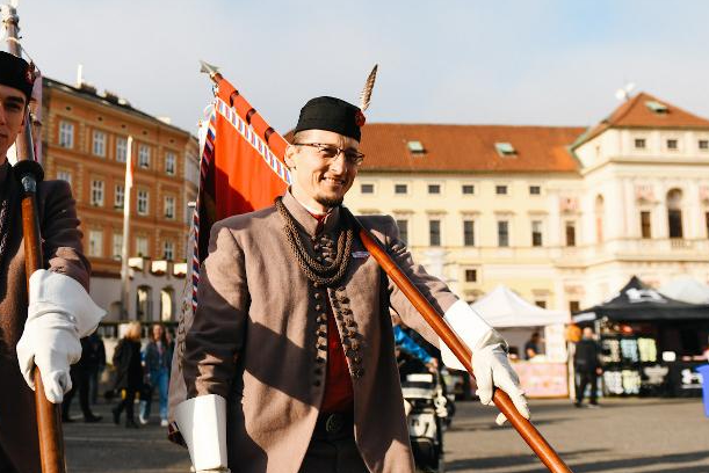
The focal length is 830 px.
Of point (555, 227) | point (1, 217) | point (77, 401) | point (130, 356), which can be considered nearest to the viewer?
point (1, 217)

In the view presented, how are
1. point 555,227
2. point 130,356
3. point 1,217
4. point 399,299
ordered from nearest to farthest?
point 1,217 < point 399,299 < point 130,356 < point 555,227

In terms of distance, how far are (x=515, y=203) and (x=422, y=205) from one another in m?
7.35

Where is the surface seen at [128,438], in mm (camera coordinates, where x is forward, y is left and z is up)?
(12023, 3316, -2968)

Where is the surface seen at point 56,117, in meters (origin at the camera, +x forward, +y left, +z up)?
(49.61, 18.24, 7.28)

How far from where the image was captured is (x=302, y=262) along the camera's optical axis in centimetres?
266

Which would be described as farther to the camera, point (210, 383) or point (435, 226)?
point (435, 226)

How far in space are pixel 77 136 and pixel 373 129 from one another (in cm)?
2628

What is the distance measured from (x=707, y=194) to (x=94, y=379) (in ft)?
175

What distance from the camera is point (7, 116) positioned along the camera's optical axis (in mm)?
2413

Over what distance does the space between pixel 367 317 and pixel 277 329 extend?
0.30 metres

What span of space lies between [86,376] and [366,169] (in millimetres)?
49410

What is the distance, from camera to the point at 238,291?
2576mm

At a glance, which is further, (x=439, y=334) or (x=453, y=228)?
(x=453, y=228)

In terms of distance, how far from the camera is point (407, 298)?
264 cm

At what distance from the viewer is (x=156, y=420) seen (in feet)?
51.8

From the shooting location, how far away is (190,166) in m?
61.3

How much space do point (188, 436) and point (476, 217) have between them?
6544 cm

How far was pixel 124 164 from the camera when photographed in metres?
54.4

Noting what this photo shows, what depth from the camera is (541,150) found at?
6990 centimetres

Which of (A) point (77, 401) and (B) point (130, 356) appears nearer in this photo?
(B) point (130, 356)

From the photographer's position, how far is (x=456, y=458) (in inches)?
412

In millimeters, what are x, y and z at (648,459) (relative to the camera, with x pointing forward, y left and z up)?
(10326, -3497, -2673)
